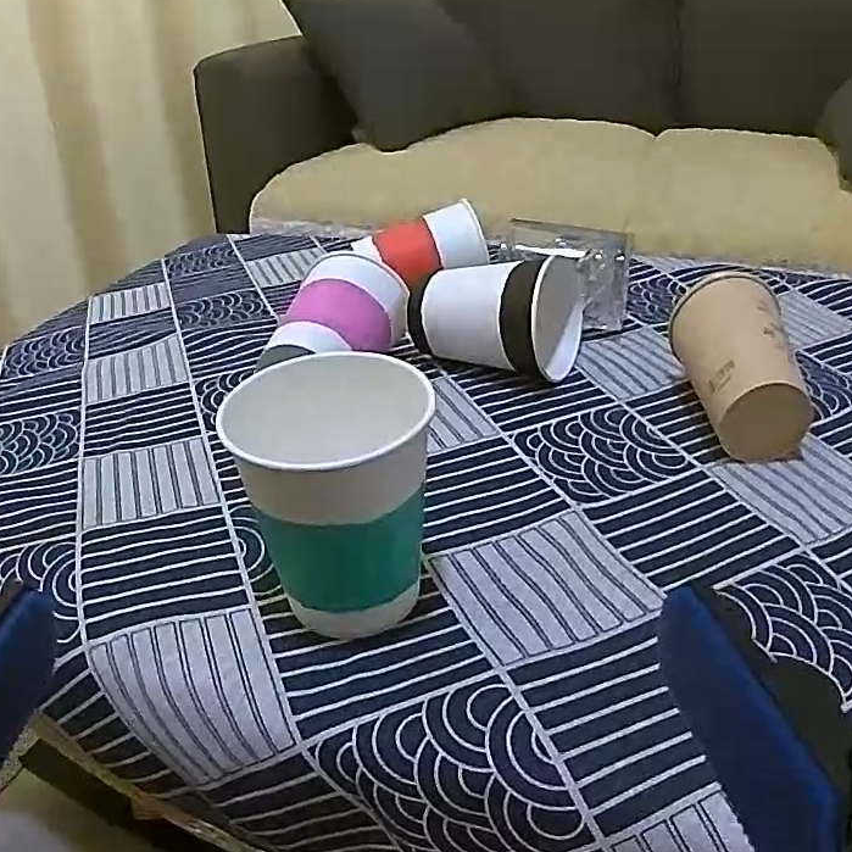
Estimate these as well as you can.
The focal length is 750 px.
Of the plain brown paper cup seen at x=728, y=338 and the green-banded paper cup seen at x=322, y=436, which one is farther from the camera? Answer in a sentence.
Looking at the green-banded paper cup seen at x=322, y=436 and the plain brown paper cup seen at x=728, y=338, the one further back is the plain brown paper cup.
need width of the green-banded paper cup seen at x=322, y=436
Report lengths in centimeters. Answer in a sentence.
Side to side, the width of the green-banded paper cup seen at x=322, y=436 is about 6.0 cm.
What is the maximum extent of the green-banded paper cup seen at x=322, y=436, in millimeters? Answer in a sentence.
The longest measurement of the green-banded paper cup seen at x=322, y=436 is around 105 mm.
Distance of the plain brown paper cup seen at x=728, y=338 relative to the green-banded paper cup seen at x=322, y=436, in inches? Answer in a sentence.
The real-world distance between the green-banded paper cup seen at x=322, y=436 and the plain brown paper cup seen at x=728, y=338 is approximately 8.7 in.
